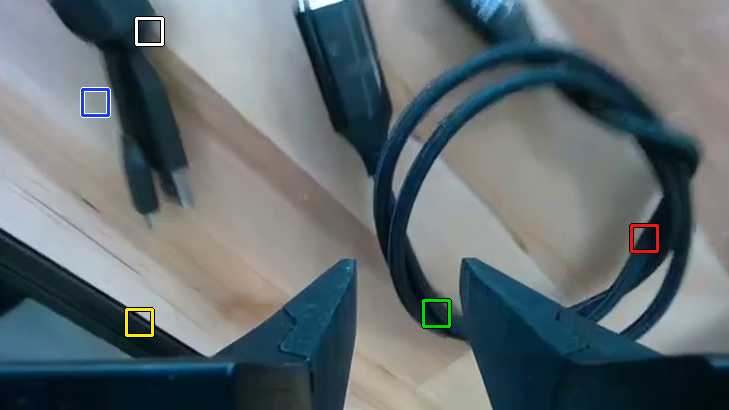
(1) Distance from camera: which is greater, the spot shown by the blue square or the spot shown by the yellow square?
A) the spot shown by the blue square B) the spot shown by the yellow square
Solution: B) the spot shown by the yellow square
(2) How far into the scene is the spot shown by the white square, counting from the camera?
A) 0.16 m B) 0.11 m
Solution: B) 0.11 m
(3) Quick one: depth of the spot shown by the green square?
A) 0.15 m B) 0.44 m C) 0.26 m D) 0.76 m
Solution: A) 0.15 m
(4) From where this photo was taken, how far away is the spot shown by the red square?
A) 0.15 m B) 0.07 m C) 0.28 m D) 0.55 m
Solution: A) 0.15 m
